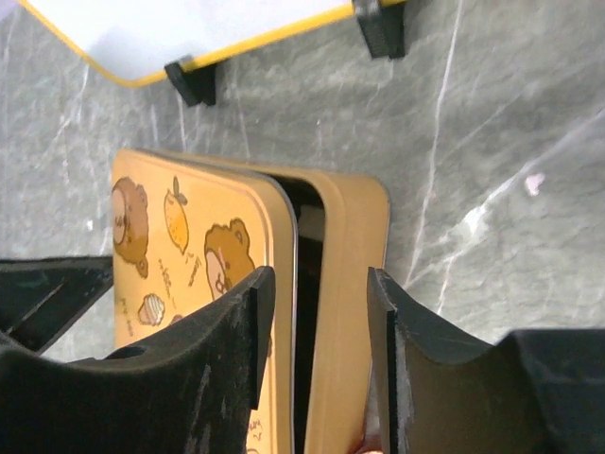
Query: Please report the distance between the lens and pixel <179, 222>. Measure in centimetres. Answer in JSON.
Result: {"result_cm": 22.3}
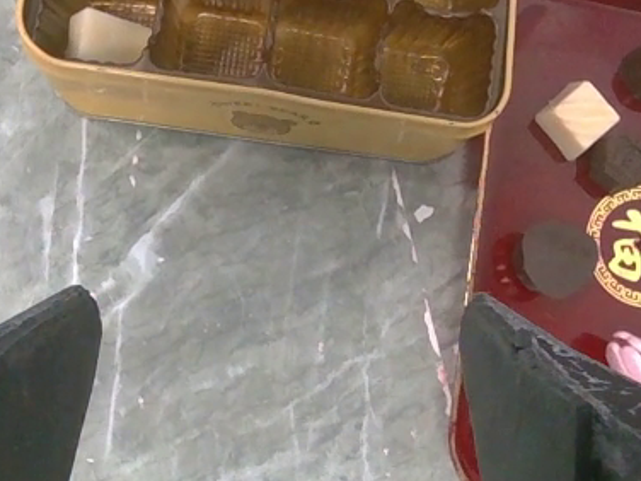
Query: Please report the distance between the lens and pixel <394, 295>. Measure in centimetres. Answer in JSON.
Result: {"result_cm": 31.8}
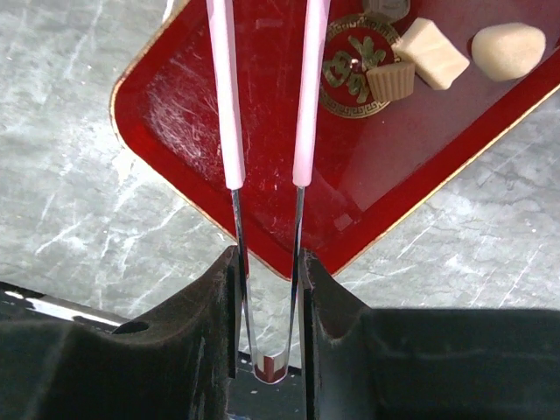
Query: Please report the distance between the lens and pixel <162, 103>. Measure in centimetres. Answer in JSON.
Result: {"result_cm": 21.6}
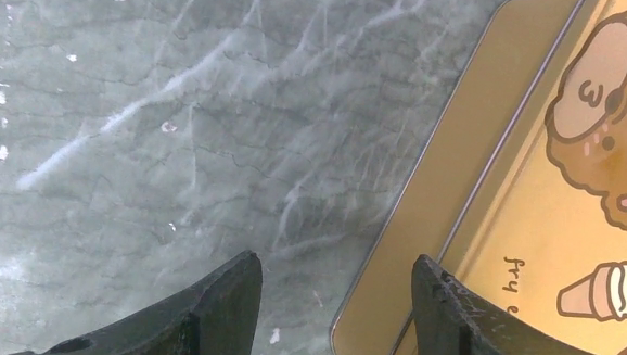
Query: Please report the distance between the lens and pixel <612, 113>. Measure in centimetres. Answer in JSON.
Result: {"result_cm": 13.8}
